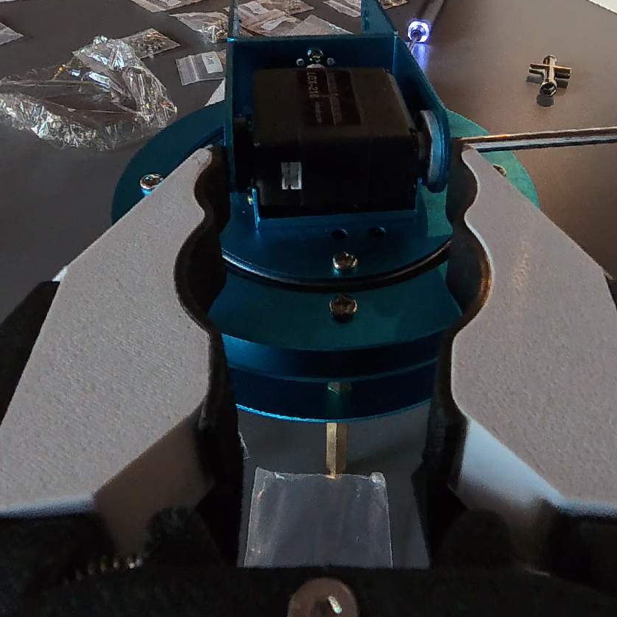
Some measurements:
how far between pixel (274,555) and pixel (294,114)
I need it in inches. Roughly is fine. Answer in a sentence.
Going straight from pixel (274,555) to pixel (294,114) covers 5 inches.
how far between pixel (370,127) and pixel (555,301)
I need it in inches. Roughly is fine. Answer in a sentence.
Going straight from pixel (370,127) to pixel (555,301) covers 3 inches.
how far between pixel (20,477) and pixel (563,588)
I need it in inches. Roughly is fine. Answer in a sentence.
Going straight from pixel (20,477) to pixel (563,588) covers 2 inches.
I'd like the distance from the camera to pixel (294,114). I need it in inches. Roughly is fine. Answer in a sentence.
Pixel (294,114) lies at roughly 6 inches from the camera.
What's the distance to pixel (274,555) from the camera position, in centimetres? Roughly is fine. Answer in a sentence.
Pixel (274,555) sits 18 centimetres from the camera.
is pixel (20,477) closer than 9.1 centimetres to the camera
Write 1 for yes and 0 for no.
1
